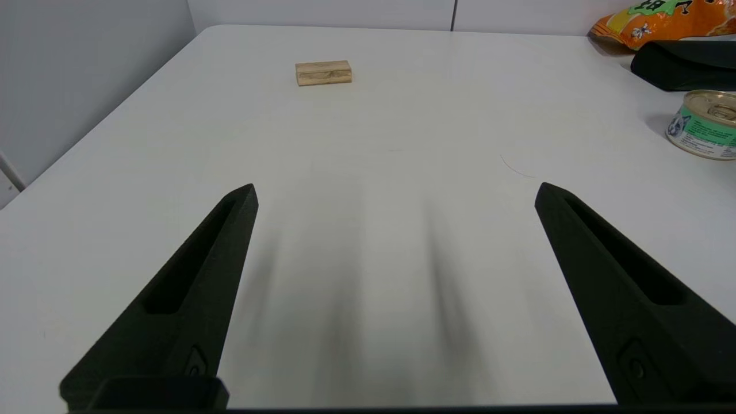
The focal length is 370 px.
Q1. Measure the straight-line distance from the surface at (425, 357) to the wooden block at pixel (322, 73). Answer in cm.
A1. 33.3 centimeters

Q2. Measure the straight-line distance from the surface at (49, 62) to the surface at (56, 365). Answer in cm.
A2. 25.7 centimeters

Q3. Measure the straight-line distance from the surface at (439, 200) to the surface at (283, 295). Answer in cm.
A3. 13.0 centimeters

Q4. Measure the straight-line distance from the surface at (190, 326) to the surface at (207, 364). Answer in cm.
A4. 1.2 centimeters

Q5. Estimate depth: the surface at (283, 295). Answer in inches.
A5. 8.2 inches

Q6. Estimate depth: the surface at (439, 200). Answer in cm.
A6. 27.3 centimeters

